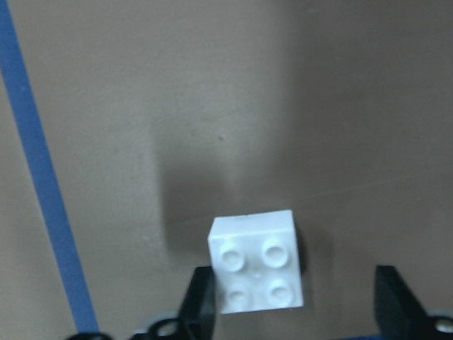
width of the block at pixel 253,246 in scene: 3.2 cm
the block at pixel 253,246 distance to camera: 14.4 cm
